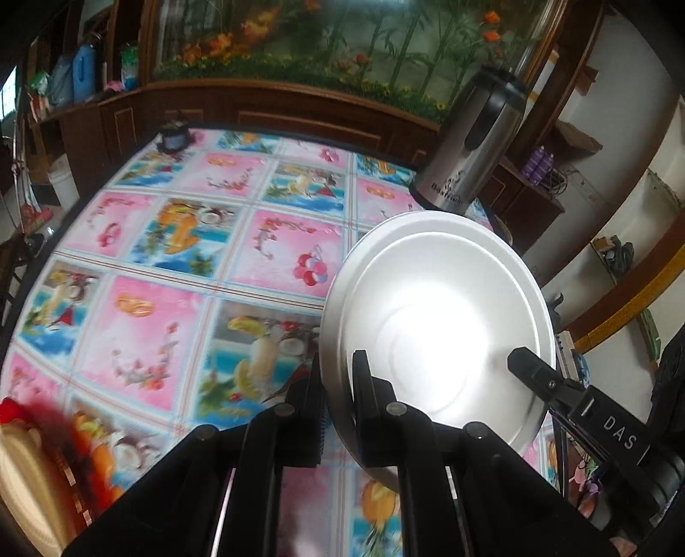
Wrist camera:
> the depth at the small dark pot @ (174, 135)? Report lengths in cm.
35.6 cm
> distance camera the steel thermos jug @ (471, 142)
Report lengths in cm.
32.7 cm
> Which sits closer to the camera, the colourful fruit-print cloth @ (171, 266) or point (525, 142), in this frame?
the colourful fruit-print cloth @ (171, 266)
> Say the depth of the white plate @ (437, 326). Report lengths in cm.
16.1 cm
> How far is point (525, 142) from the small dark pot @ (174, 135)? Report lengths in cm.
161.3 cm
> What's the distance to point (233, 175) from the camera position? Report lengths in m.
0.379 m
